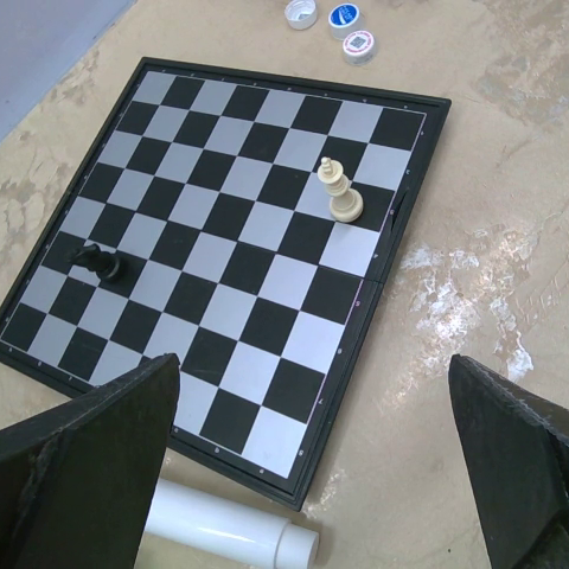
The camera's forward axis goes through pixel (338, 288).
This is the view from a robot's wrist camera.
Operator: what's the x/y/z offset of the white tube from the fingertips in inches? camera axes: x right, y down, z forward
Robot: -3.3, 4.8, 5.6
